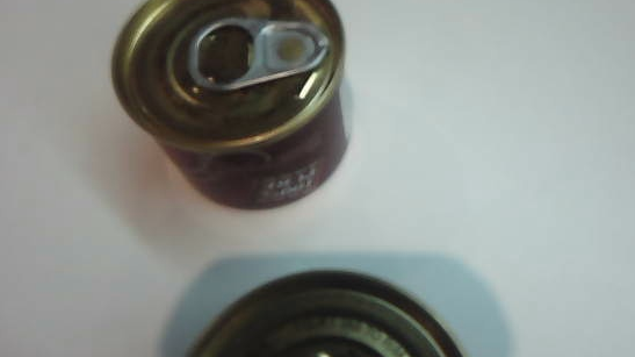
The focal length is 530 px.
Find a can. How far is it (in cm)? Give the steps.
Location: (229, 58)
Endpoints: (115, 88), (339, 83)
Size in pixels = √((339 - 115)² + (88 - 83)²) = 224 px
True size ≈ 5.3 cm
Depth = focal length × true size / size in pixels = 530 × 5.3 / 224 = 12.5 cm
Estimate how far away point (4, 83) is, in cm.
17.4
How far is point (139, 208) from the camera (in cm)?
15.2
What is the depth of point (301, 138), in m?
0.12
